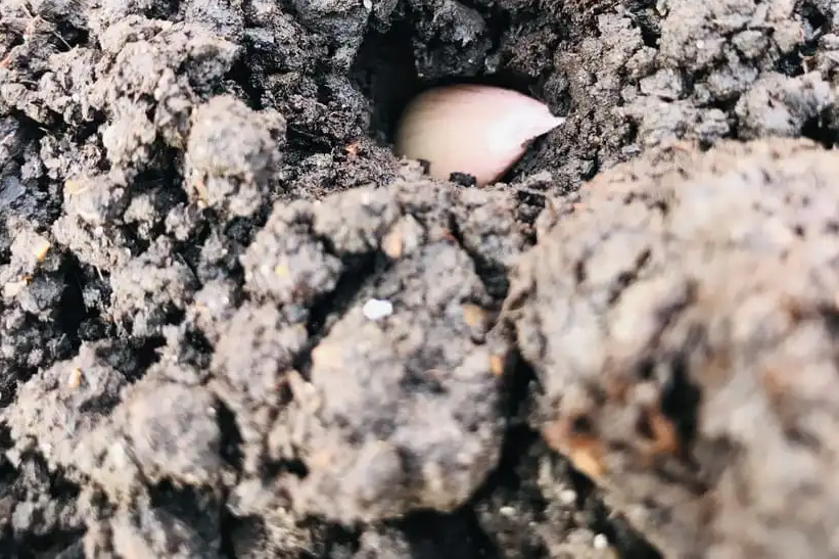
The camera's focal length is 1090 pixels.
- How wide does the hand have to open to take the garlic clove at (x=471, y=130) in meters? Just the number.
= 0.018
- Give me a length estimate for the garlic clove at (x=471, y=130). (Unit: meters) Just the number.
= 0.030
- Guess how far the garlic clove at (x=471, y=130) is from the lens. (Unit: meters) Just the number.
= 0.198
